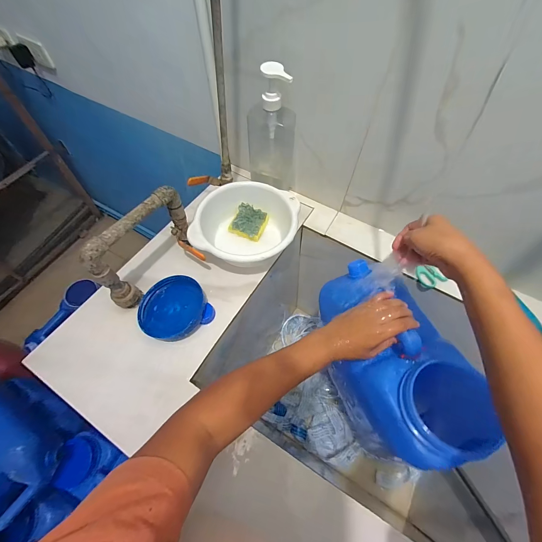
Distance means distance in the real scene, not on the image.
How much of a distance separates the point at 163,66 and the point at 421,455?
1.262 meters

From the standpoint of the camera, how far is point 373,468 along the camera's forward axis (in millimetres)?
733

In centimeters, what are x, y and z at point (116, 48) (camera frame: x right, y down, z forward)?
(-49.3, -71.3, 86.1)

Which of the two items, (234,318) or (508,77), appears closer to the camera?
(508,77)

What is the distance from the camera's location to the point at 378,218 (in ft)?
2.017

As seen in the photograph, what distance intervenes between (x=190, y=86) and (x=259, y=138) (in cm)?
63.5

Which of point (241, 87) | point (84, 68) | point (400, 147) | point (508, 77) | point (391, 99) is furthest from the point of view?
point (84, 68)

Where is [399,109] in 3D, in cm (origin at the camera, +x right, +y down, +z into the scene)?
(20.8, -26.1, 43.5)

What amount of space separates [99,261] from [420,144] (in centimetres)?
55.5

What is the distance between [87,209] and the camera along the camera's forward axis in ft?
5.550

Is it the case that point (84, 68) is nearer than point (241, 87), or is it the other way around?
point (241, 87)

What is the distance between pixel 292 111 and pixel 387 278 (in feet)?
1.185

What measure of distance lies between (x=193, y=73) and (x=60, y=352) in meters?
1.009

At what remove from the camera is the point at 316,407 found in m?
0.804

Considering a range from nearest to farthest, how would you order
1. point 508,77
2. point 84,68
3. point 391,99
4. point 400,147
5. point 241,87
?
point 508,77
point 391,99
point 400,147
point 241,87
point 84,68

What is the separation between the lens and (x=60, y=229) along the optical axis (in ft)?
5.199

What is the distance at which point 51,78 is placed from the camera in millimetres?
984

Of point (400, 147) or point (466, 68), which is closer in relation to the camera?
point (466, 68)

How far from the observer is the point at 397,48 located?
38.4 cm

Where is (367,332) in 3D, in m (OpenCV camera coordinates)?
(0.141, 0.090, 0.394)

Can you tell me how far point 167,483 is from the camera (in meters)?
0.226

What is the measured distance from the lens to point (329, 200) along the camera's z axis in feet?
2.159

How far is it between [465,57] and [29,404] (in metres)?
1.326
